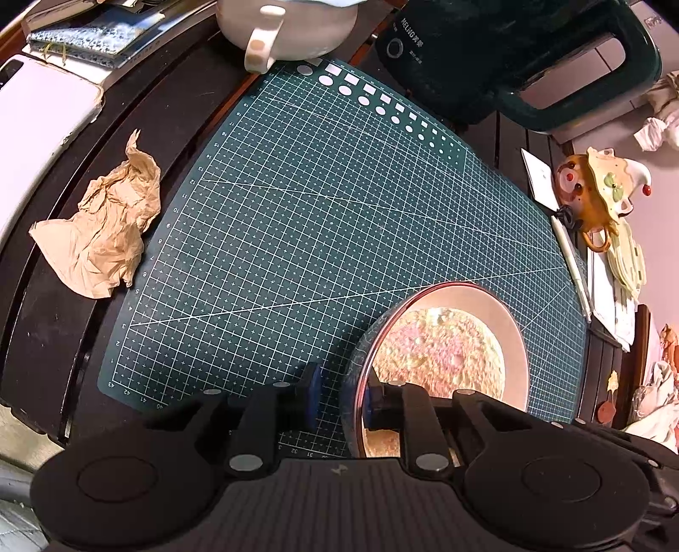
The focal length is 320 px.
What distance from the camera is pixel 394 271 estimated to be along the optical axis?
203 mm

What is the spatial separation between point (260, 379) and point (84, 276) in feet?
0.37

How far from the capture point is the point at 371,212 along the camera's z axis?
8.00 inches

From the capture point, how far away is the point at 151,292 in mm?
143

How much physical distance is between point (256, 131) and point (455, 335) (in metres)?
0.17

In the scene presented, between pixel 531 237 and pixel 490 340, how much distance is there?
19.4 cm

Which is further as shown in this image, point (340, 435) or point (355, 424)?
point (340, 435)

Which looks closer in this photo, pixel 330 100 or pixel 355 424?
pixel 355 424

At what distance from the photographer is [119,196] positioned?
137 mm

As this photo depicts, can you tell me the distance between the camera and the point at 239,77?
0.18 m

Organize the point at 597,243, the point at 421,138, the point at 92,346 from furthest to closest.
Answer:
the point at 597,243 → the point at 421,138 → the point at 92,346

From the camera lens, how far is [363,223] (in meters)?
0.20

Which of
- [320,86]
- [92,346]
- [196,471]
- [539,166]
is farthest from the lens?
[539,166]

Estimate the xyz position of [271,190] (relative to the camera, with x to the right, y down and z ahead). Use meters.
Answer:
(-0.041, -0.063, 0.177)

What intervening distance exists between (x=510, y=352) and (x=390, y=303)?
8.1 centimetres

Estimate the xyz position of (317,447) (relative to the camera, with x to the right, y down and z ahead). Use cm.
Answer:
(-1.3, 8.7, 16.8)

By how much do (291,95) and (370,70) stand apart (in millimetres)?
94

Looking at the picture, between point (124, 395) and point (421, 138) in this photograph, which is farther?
point (421, 138)

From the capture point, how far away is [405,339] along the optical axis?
13.5 cm

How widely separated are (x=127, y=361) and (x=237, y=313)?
0.07 m

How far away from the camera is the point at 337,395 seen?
0.580 ft

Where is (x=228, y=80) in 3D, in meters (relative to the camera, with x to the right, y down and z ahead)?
(-0.079, -0.154, 0.176)

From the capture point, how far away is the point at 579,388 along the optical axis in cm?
29.5
